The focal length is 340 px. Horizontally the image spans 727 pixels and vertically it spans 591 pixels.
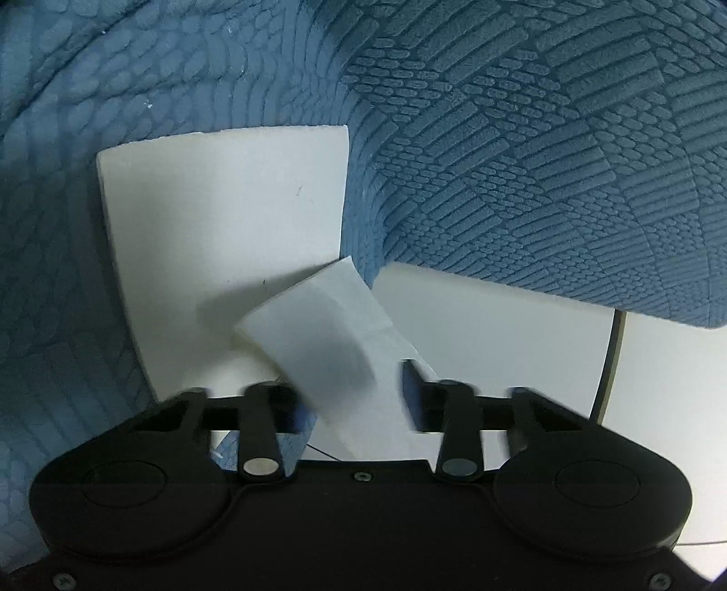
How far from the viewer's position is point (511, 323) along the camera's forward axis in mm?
435

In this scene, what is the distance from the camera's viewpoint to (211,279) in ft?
0.471

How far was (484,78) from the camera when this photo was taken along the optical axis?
0.513 ft

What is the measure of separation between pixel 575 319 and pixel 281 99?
45.6 cm

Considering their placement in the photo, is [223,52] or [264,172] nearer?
[223,52]

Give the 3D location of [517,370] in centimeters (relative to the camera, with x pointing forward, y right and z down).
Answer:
(41.5, 20.9, 11.1)

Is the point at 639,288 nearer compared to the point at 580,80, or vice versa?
the point at 580,80

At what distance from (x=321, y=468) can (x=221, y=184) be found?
4.72 inches

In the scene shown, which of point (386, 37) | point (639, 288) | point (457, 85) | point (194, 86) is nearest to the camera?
point (194, 86)

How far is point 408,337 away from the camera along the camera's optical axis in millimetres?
462

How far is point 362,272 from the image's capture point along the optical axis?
0.339 m

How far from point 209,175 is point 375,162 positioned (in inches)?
6.50

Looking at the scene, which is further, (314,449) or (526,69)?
(314,449)

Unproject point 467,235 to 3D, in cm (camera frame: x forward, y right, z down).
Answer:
(31.2, 10.1, -5.1)

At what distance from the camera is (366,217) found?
1.001ft

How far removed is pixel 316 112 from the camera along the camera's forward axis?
0.181 m

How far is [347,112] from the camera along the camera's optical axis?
0.211 metres

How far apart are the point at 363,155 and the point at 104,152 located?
8.01 inches

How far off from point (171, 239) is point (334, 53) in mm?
142

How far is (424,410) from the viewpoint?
10.5 centimetres

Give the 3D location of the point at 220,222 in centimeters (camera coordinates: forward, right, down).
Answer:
(14.0, -6.3, -2.9)

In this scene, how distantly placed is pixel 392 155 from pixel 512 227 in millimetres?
124

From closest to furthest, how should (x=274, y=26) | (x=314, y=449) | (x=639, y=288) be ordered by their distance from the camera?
(x=274, y=26), (x=639, y=288), (x=314, y=449)
